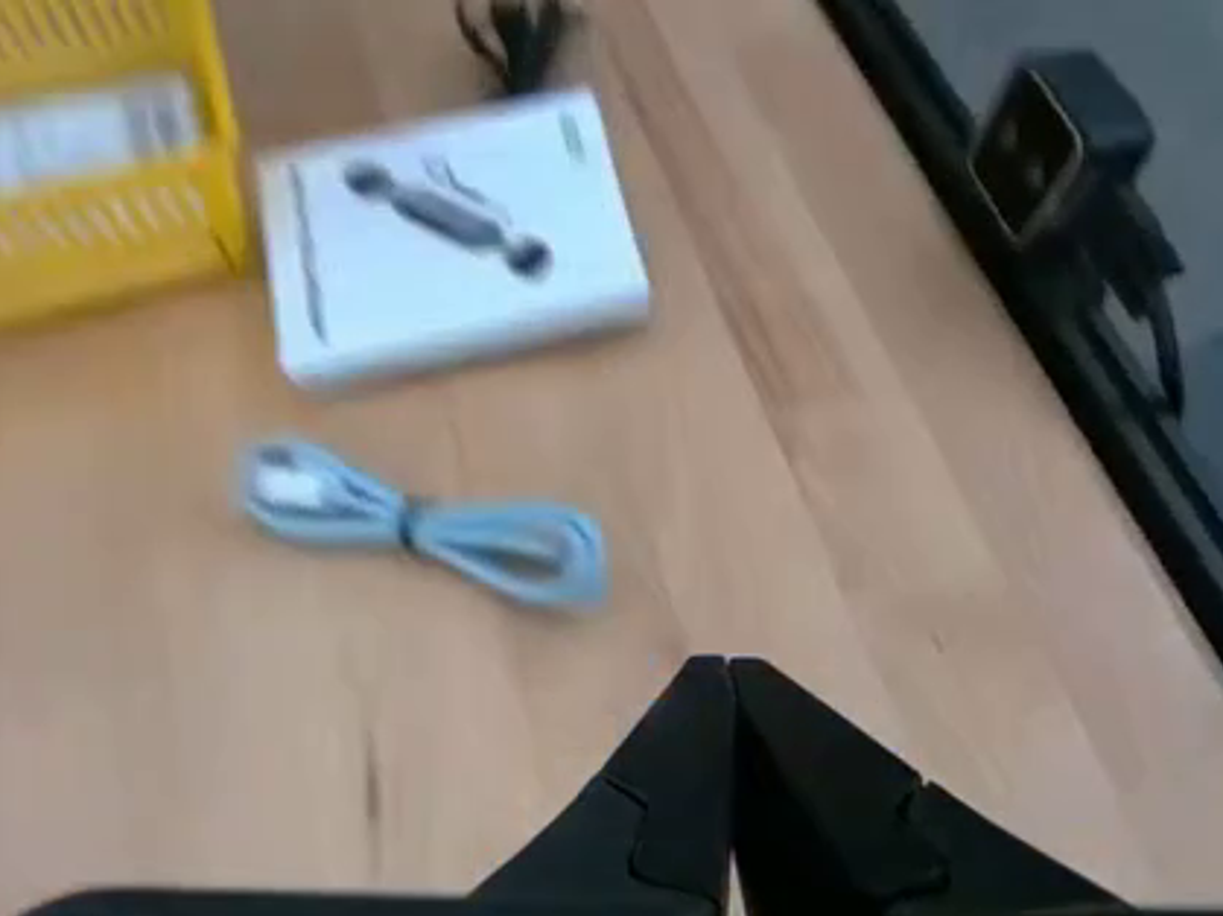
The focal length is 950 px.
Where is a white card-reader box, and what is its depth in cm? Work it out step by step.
Location: (448, 231)
Edges: (269, 278), (623, 203)
Size in the image = √((623 - 269)² + (278 - 203)²) = 362 px
Physical size ≈ 11.6 cm
Distance from the camera = focal length × physical size / size in the image = 950 × 11.6 / 362 = 30.4 cm
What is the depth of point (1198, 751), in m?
0.252
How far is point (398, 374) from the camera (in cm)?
30.5
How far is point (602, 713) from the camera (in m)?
0.253
